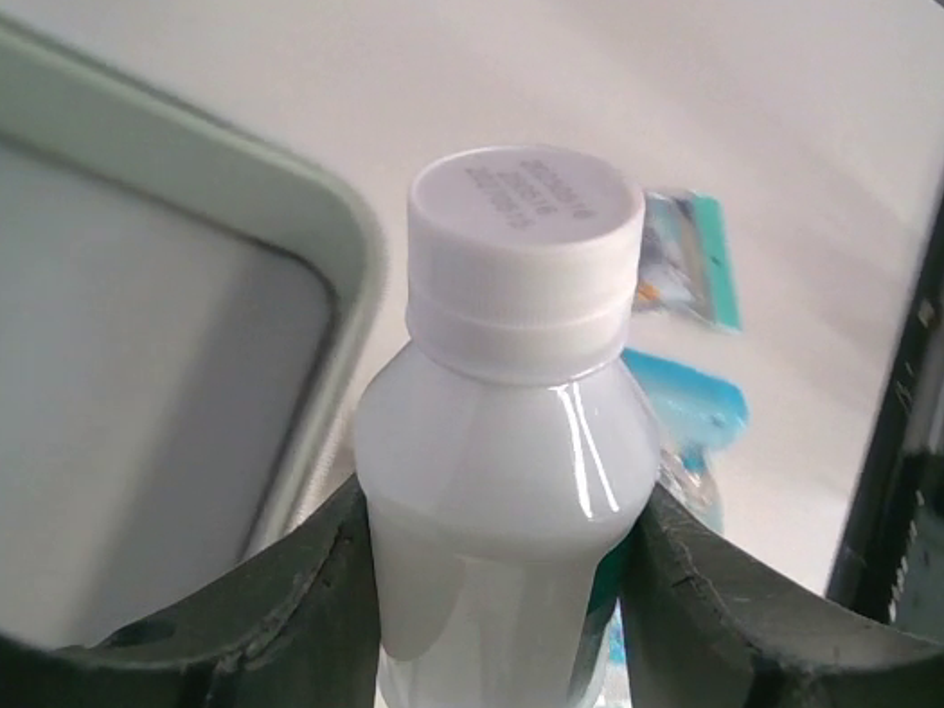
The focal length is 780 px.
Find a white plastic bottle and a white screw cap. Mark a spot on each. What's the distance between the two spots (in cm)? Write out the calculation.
White plastic bottle: at (506, 426), depth ≈ 9.7 cm
White screw cap: at (522, 211), depth ≈ 8.9 cm
Gap in the image plane ≈ 2.5 cm
Depth gap = 9.7 − 8.9 = 0.8 cm
Total distance = √(gap in the image plane² + depth gap²) = √(2.5² + 0.8²) = 2.6 cm
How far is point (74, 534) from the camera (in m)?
0.28
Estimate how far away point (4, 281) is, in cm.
29.3
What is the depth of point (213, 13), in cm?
35.1
